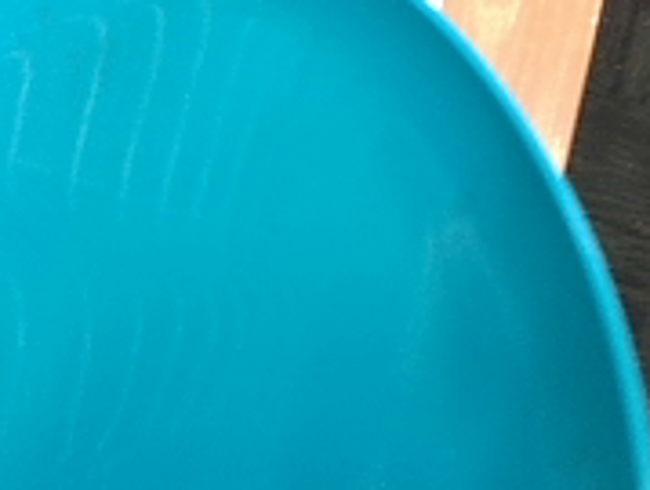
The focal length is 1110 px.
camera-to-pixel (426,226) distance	16 centimeters
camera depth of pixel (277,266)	17 centimeters
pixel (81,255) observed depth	19 centimeters
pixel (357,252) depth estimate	16 centimeters
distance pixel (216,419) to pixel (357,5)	7 centimeters
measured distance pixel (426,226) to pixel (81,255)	6 centimeters
